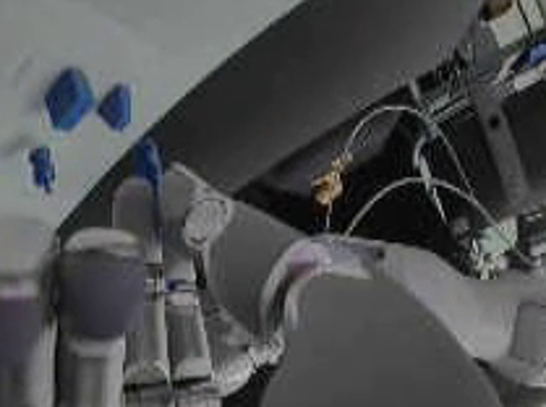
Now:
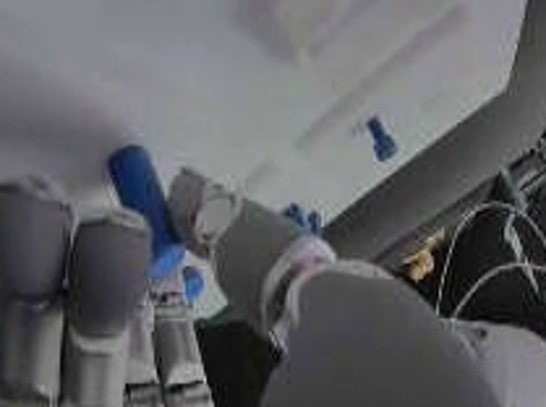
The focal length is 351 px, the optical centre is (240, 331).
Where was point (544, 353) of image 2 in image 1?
[453, 283]
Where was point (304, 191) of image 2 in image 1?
[87, 53]
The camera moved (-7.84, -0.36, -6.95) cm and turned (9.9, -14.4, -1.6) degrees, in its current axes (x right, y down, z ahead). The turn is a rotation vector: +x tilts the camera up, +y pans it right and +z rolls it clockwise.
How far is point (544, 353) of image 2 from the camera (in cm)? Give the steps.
In image 1: (453, 283)
Lens distortion: too large to triangulate
Depth: about 33.1 cm
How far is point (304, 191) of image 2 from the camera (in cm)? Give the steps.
In image 1: (87, 53)
Lens distortion: too large to triangulate
Depth: about 24.4 cm
